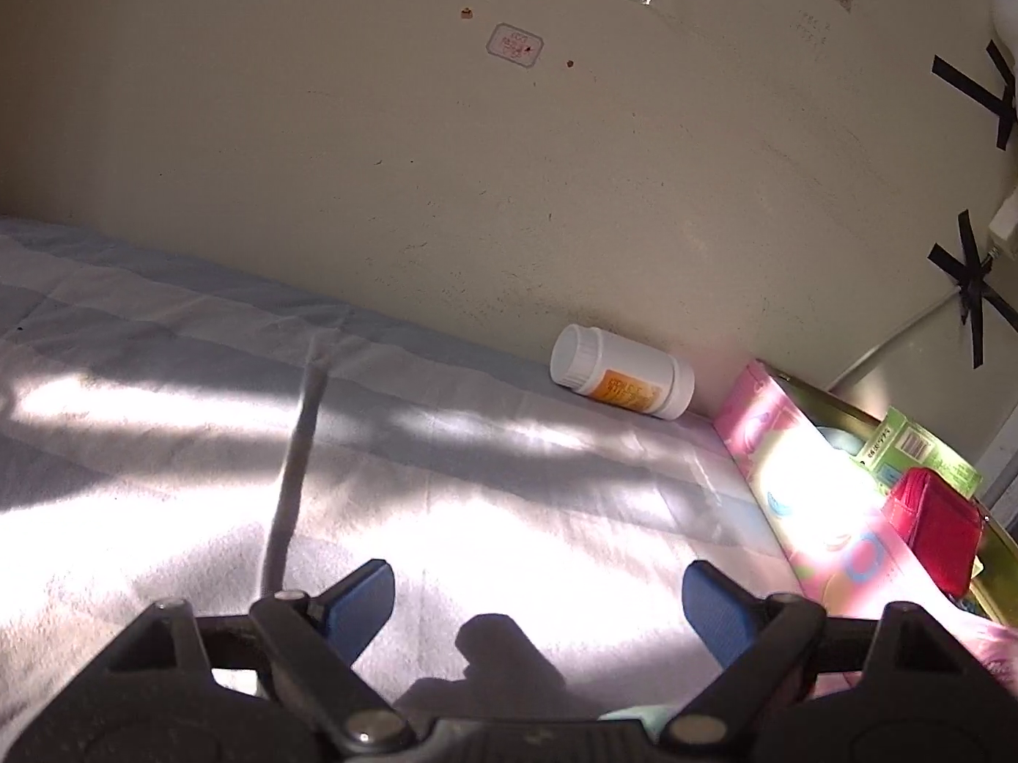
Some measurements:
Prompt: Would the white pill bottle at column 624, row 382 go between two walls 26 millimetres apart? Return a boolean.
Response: false

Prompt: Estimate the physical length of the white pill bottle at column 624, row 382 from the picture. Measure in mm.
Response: It comes to about 112 millimetres.

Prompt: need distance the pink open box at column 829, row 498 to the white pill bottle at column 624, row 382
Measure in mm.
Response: roughly 165 millimetres

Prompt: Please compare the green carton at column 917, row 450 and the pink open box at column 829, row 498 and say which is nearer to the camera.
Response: Looks like the pink open box.

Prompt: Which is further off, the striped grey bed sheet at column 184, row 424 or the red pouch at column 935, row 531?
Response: Farther: the red pouch

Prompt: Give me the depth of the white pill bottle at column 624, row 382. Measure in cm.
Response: Somewhere near 38.8 centimetres.

